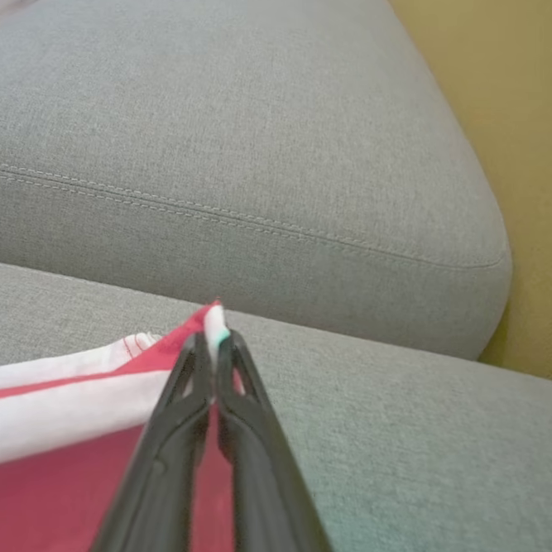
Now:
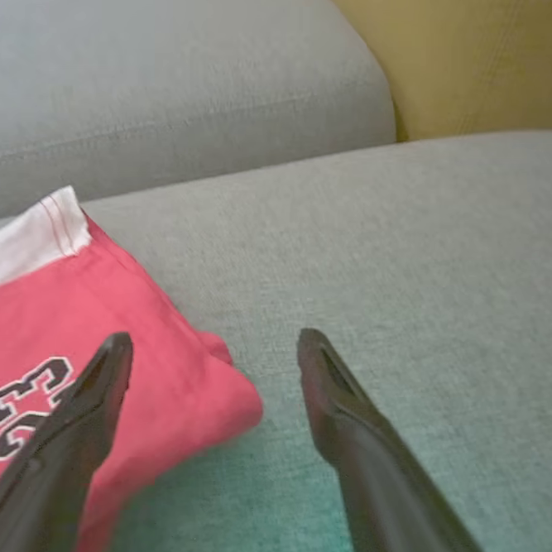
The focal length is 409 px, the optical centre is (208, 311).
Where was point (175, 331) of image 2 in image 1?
out of view
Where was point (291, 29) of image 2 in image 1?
[437, 176]
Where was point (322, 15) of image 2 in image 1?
[468, 171]
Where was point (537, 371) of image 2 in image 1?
out of view
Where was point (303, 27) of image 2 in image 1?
[449, 179]
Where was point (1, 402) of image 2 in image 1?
out of view
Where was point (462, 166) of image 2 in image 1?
out of view
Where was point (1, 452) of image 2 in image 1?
out of view
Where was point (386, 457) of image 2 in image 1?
on the gripper
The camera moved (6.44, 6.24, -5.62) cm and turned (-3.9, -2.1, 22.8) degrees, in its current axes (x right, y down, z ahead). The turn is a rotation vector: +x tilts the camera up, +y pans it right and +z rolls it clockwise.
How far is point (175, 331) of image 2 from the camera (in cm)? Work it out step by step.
Same point in image 1: out of view, so can't triangulate
Depth ~ 14.1 cm
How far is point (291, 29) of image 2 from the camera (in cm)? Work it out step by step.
Same point in image 1: (437, 176)
Lens distortion: small
Corrected for the turn = (437, 176) rotated by (3.9, 2.1, -22.8) degrees = (384, 56)
Shift in x = 384 - 291 = 93 px
Pixels from centre = 384 - 208 = 176 px
Depth = (focal length * move right - pixels from centre * move ahead) / shift = (409 * 6.44 - 176 * (-5.62)) / 93 = (2633.96 - (-989.12)) / 93 = 3623.08 / 93 = 39.0 cm
